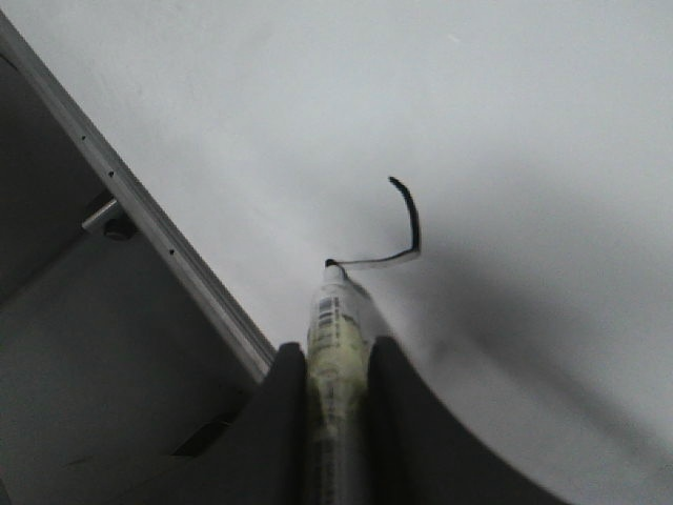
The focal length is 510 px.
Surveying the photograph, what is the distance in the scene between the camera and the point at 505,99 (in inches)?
5.23

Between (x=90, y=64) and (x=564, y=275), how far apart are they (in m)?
0.245

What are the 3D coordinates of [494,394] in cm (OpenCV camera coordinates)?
(4.6, 4.5, 15.4)

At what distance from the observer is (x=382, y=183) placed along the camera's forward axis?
0.163 m

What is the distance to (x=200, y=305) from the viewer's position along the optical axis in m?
0.234

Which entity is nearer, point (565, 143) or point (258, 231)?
point (565, 143)

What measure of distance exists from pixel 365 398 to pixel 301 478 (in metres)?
0.019

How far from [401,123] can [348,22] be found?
0.036m

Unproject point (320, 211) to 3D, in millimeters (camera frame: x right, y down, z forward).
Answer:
(-7, -11, 183)

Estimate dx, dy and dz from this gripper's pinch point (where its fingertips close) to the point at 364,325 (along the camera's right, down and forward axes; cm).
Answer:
(0.8, -0.2, 6.4)

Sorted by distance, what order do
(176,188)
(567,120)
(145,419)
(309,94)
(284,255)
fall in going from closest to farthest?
(567,120), (309,94), (284,255), (176,188), (145,419)

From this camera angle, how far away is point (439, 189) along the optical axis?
15.1cm

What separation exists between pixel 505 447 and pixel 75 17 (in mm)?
277

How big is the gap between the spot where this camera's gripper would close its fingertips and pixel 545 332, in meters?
0.060

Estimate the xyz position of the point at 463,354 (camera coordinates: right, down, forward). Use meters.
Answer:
(0.038, 0.035, 0.159)

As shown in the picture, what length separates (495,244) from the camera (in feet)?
0.469

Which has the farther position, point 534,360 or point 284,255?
point 284,255

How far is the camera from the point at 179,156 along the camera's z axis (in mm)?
230

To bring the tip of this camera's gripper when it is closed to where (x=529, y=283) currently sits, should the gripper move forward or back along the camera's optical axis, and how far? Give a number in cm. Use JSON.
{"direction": "forward", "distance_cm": 2.2}

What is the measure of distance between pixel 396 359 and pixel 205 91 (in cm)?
14.9

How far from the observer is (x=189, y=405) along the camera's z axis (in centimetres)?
122.0

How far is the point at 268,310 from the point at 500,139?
0.119 metres

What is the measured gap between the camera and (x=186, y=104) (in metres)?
0.218

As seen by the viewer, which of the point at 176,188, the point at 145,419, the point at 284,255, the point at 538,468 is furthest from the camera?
the point at 145,419

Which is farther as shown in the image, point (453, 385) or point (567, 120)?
point (453, 385)

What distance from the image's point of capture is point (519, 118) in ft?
0.432

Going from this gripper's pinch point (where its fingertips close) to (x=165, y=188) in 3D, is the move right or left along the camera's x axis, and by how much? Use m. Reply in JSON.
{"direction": "left", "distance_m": 0.083}
